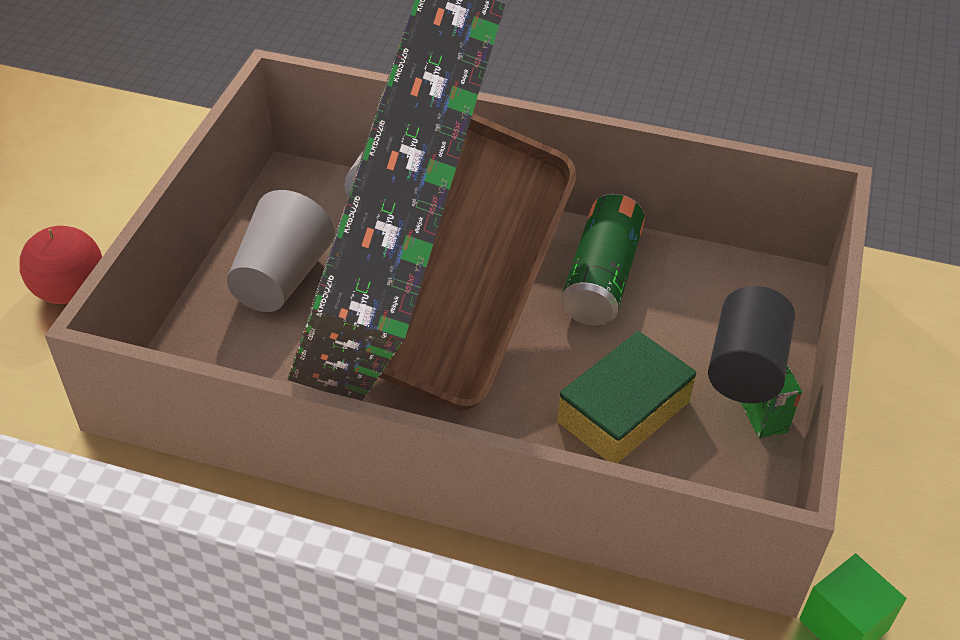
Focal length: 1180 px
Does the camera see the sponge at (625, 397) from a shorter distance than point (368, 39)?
yes
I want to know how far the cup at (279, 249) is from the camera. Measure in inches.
In camera coordinates, the cup at (279, 249) has a depth of 41.5 inches.
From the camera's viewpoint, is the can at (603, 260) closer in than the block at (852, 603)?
no
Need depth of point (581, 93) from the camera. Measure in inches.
The z-distance from the camera to point (581, 93) is 103.3 inches.
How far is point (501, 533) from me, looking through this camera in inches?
The scene depth at point (501, 533) is 36.5 inches.
